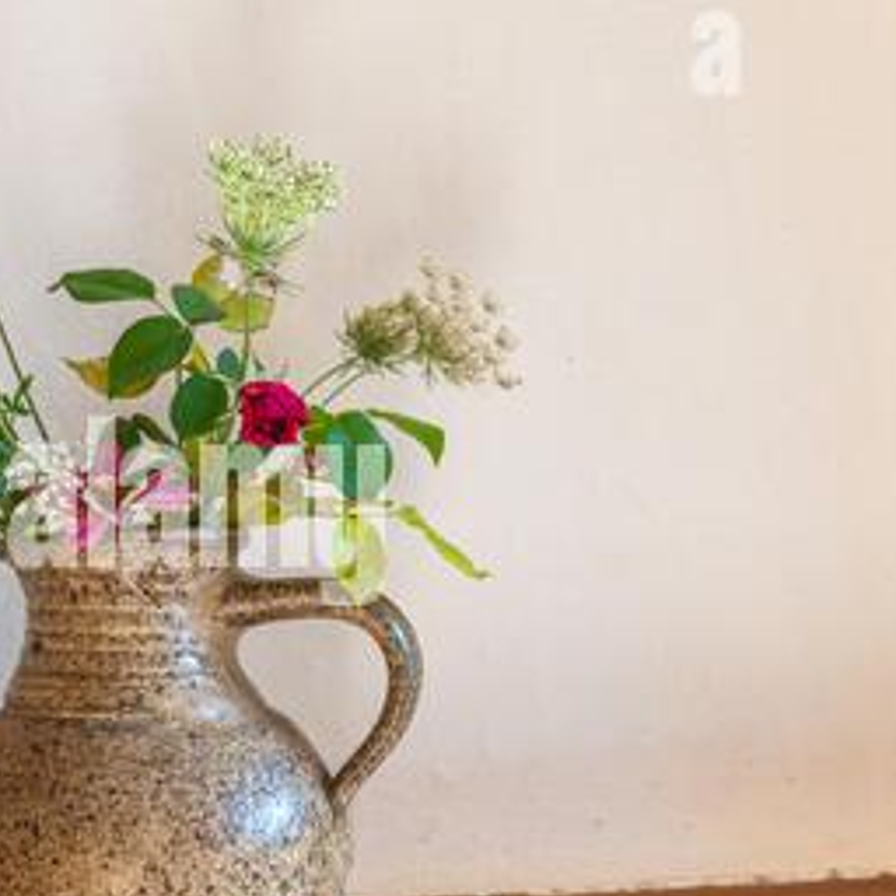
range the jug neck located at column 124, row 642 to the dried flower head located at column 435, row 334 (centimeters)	18
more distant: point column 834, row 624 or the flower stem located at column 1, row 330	point column 834, row 624
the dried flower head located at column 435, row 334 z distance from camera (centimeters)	121
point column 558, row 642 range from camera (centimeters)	141
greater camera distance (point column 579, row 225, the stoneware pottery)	point column 579, row 225
